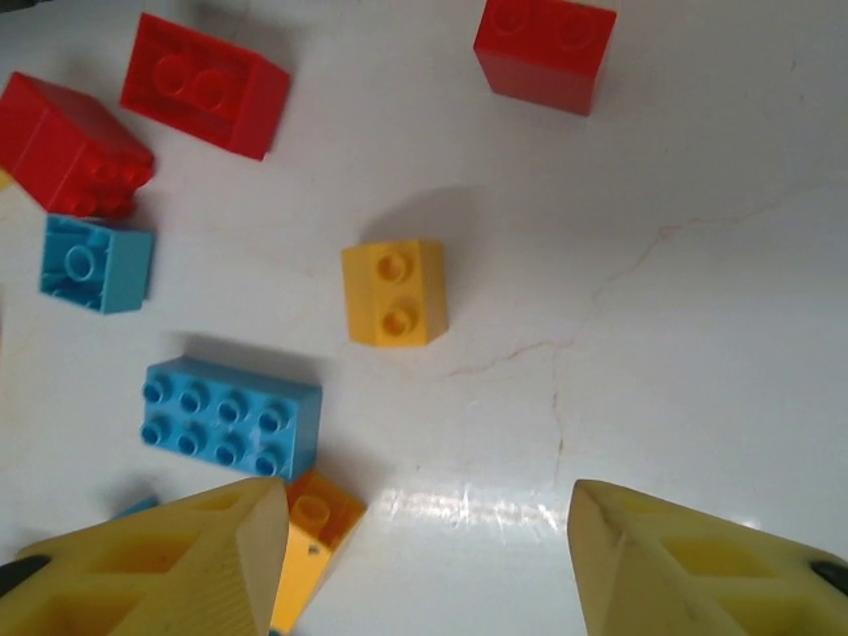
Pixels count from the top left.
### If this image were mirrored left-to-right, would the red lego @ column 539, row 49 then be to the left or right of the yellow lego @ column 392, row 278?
left

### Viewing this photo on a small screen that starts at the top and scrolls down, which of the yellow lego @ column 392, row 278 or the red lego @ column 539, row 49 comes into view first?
the red lego

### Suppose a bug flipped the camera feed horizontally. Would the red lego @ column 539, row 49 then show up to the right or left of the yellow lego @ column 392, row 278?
left

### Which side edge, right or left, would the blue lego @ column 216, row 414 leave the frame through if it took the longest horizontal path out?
right

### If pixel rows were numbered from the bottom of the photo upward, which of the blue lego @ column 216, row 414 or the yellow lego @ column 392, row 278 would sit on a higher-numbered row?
the yellow lego

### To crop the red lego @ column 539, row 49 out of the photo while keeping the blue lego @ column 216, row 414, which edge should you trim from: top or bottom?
top

